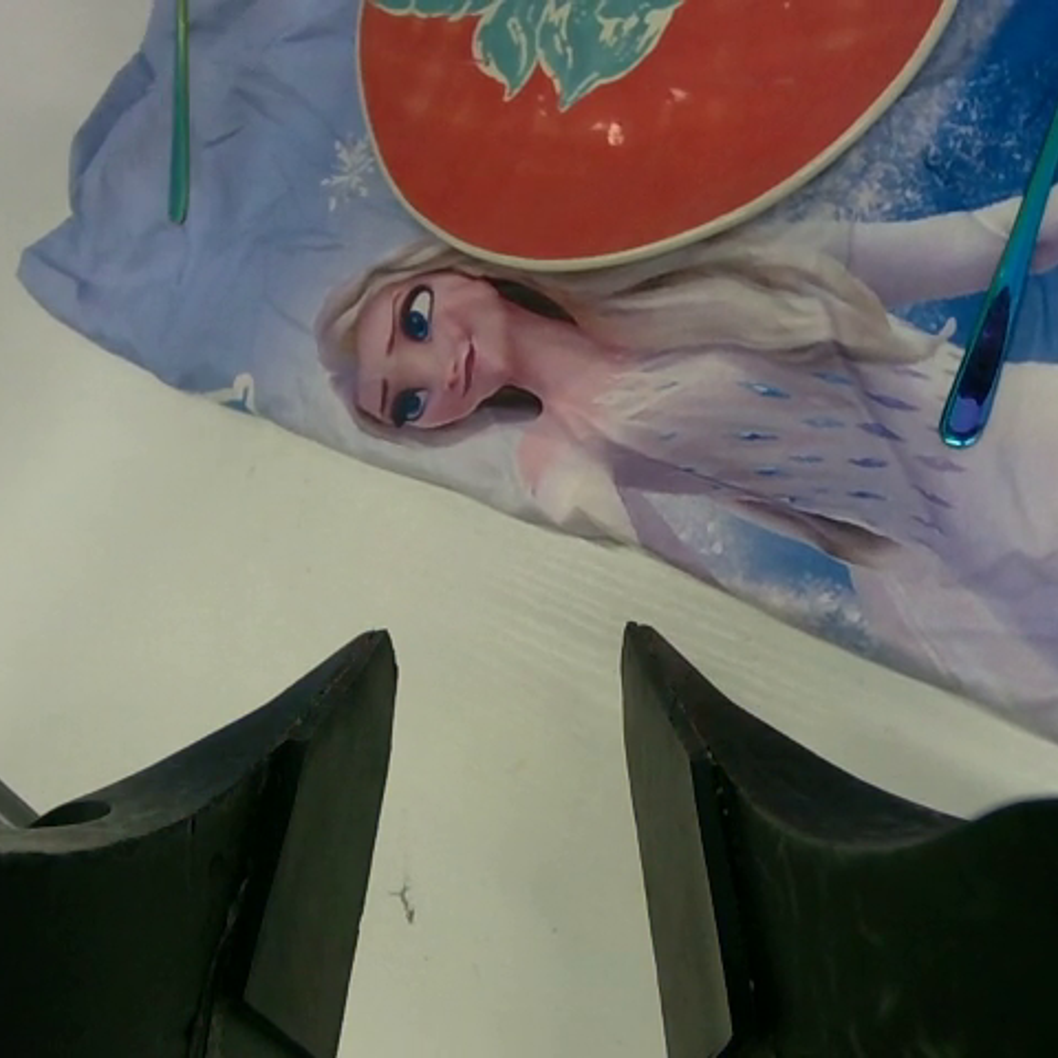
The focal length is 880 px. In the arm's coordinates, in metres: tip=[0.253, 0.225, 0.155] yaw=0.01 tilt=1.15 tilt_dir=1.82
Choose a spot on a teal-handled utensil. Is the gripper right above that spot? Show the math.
Teal-handled utensil: at (1015, 254)
Going straight down, the gripper lands at: (723, 677)
Error right in the picture ≈ 0.089 m
Error up in the picture ≈ 0.107 m
Picture right, in the arm's axes = (cos(yaw), sin(yaw)) = (cos(0.01), sin(0.01)) = (1.000, 0.010)
Picture up, in the arm's axes = (-sin(yaw), cos(yaw)) = (-0.010, 1.000)
Move = error right · picture right + error up · picture up = 0.089 · (1.000, 0.010) + 0.107 · (-0.010, 1.000) = (0.088, 0.108) m
Goal = tip + move = (0.253, 0.225) + (0.088, 0.108) = (0.341, 0.333) m
Distance to move = √(0.088² + 0.108²) = 0.139 m
Lined up (within 0.02 m)? 0.139 ≥ 0.02, so no
